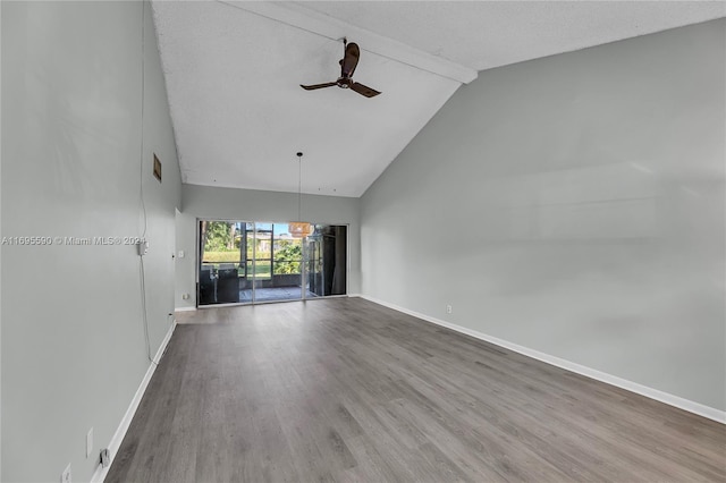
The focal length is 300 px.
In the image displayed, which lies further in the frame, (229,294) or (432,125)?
(229,294)

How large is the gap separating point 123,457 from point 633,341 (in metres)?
4.44

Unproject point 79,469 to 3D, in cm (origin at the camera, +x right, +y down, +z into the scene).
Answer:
(-146, 118, 155)

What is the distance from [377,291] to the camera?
7.39m

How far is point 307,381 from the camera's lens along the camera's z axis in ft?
10.3

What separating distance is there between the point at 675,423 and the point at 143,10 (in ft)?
19.4

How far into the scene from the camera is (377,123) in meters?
5.38

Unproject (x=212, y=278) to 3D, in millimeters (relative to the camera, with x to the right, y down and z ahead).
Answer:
(-3447, 845, 6879)

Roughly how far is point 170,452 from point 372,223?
6.06m

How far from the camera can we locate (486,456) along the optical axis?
2053 mm

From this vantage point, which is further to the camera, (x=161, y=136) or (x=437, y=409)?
(x=161, y=136)

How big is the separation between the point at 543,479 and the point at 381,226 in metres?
5.66

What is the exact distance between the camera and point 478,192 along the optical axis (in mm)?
4625

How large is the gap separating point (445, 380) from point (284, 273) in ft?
17.6

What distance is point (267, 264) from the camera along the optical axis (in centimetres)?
739

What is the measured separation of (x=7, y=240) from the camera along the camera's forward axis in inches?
40.8

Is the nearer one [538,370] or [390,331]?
[538,370]

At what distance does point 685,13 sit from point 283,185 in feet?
21.4

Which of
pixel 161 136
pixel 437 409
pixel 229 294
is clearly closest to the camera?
pixel 437 409

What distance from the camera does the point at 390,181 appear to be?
22.3 ft

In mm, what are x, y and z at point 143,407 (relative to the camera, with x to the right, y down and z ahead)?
(-1908, 1445, 2607)

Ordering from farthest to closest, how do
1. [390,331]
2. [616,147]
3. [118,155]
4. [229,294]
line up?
[229,294]
[390,331]
[616,147]
[118,155]

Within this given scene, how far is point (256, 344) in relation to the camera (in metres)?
4.29
